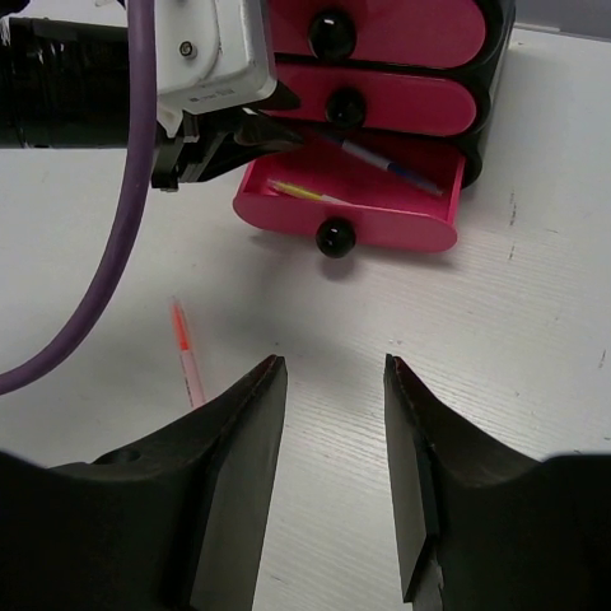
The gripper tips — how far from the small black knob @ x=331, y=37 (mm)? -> 233
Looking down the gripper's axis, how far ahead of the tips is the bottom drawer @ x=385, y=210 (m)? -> 0.201
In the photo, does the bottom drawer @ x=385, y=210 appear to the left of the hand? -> no
